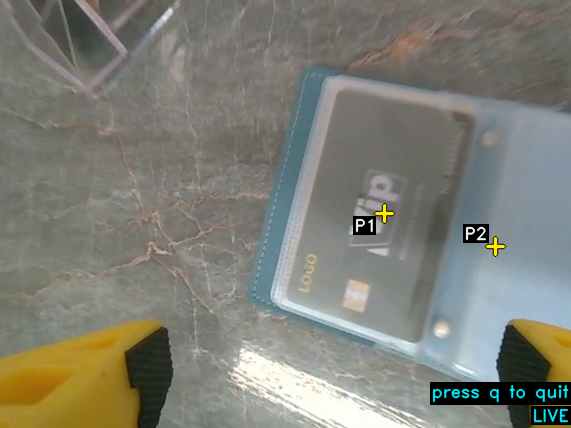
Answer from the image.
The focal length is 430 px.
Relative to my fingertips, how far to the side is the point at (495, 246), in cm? 5.7 centimetres right.
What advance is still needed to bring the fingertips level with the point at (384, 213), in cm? 7.3 centimetres.
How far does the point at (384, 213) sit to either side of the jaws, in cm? 1.9 centimetres right.
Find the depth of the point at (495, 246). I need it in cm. 15.2 centimetres.
